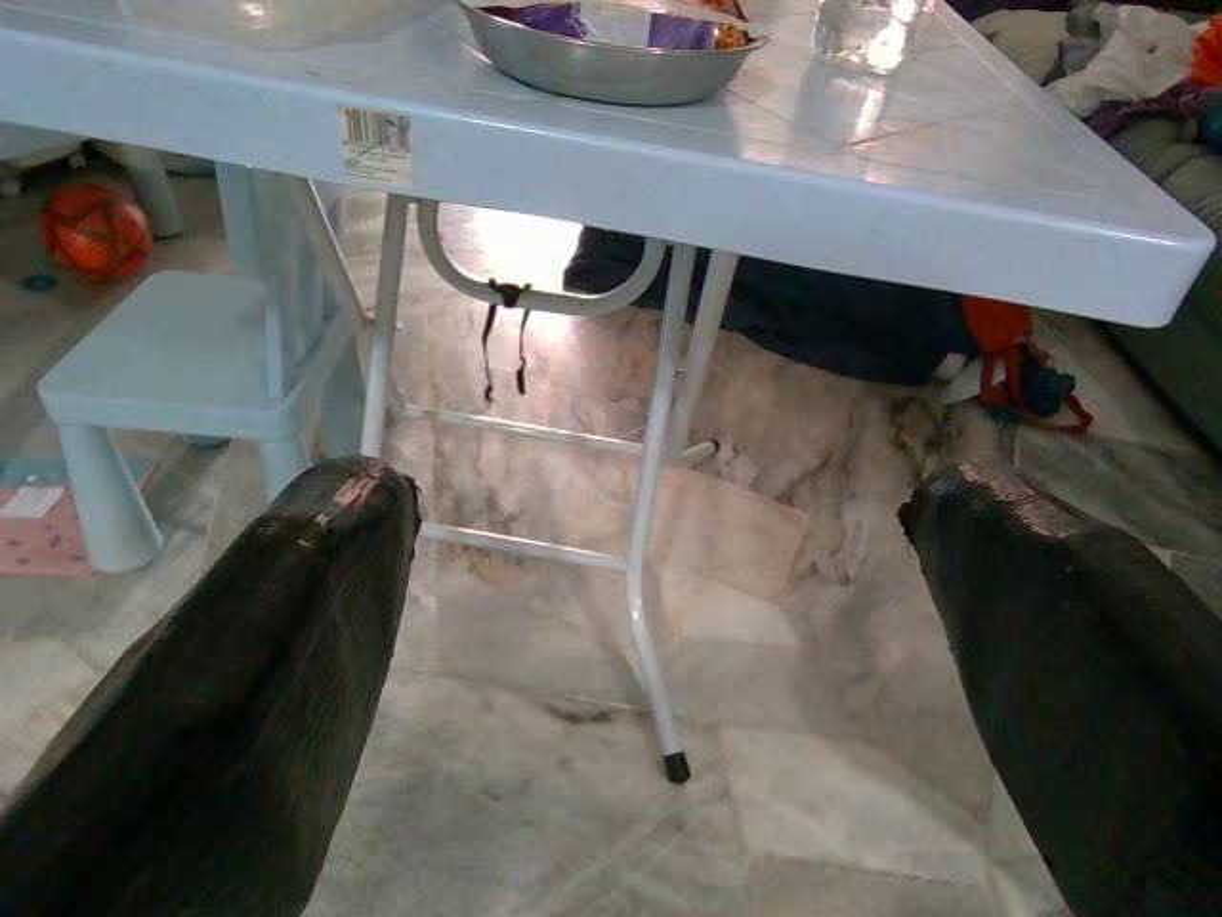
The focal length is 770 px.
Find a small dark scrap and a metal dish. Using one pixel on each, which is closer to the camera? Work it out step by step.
Small dark scrap: at (1089, 654), depth ≈ 6.9 cm
Metal dish: at (548, 62), depth ≈ 35.6 cm
Depths: 6.9 < 35.6
Answer: small dark scrap
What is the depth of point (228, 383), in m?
0.880
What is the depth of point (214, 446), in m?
1.196
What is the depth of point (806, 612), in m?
1.088
